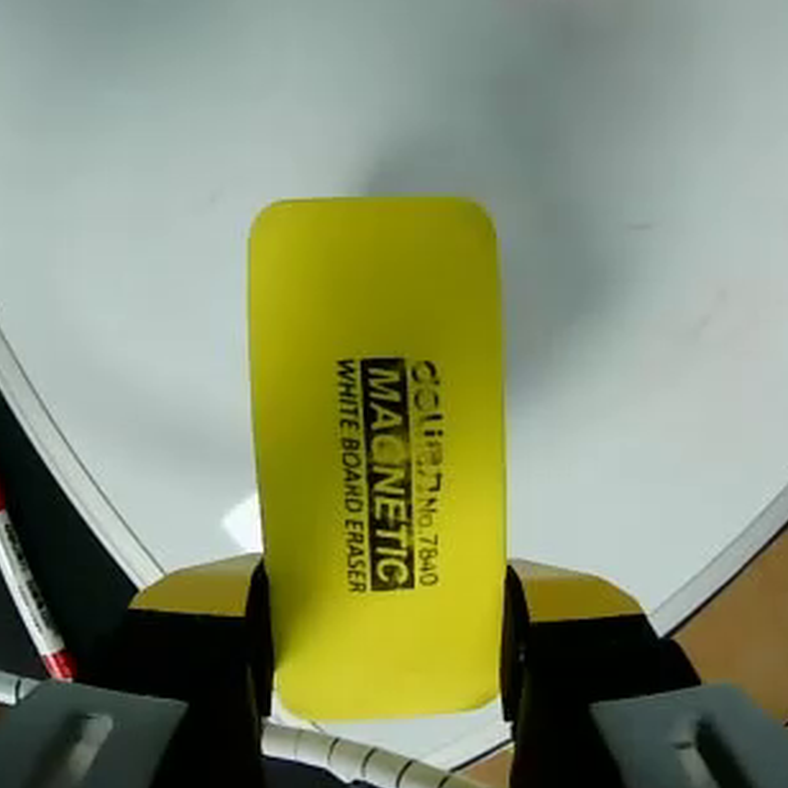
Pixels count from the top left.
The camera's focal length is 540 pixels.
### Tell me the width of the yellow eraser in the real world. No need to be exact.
43 mm

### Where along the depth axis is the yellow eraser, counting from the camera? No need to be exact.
93 mm

